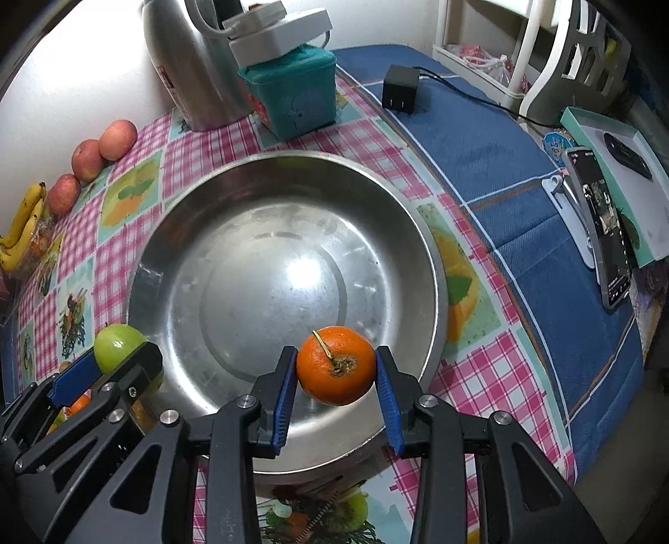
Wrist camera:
[request] Poking the green fruit at x=117, y=340 so it moves toward the image's vertical centre line: left or right side?
A) left
B) right
[reply] A) left
[request] If the camera had to dodge the green fruit at x=117, y=340, which way should it dodge, left or right?
A) right
B) left
[reply] A) right
